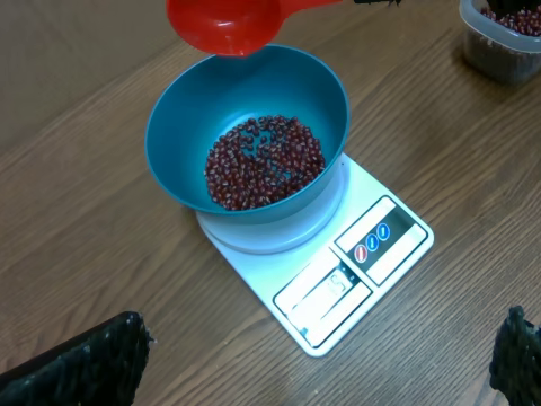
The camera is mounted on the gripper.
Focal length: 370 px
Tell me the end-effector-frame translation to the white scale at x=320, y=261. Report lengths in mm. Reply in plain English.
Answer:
The TCP reaches the white scale at x=320, y=261 after a tool-frame translation of 4 mm to the left, 114 mm down and 195 mm forward.
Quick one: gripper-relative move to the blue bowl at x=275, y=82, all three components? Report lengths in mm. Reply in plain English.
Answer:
To land the fingertips on the blue bowl, translate the gripper 49 mm to the left, 21 mm up and 300 mm forward.
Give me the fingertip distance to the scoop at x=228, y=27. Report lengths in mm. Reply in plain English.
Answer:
The scoop at x=228, y=27 lies roughly 194 mm from the fingertips.
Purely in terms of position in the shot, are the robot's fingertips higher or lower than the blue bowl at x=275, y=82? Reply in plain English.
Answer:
In the shot, the robot's fingertips appear lower than the blue bowl at x=275, y=82.
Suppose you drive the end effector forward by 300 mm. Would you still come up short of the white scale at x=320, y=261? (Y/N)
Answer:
N
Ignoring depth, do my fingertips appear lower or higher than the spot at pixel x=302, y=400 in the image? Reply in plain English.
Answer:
In the image, the fingertips appear higher than the spot at pixel x=302, y=400.
